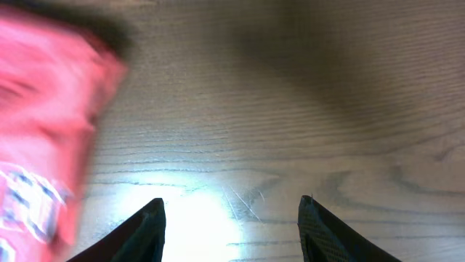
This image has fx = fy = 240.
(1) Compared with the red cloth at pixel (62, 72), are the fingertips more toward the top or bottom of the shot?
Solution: bottom
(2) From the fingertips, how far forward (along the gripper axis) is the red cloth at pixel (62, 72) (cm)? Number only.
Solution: 14.0
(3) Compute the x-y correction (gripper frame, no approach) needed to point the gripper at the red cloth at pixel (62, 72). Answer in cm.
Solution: left: 15.3; up: 3.1
